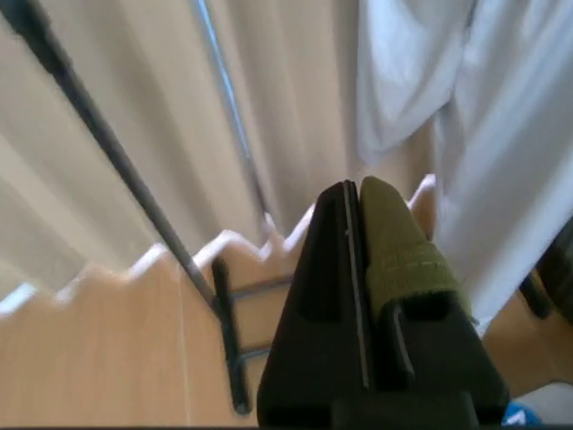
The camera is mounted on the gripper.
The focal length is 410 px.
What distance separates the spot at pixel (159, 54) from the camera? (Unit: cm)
~74.9 centimeters.
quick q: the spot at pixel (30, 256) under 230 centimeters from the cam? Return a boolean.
True
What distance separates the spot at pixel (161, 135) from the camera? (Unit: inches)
~35.1 inches.
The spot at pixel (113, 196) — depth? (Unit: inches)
~38.9 inches.
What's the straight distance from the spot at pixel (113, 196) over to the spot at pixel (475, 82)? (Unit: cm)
~80.8 centimeters.
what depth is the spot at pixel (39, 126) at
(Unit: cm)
~79.0 centimeters.
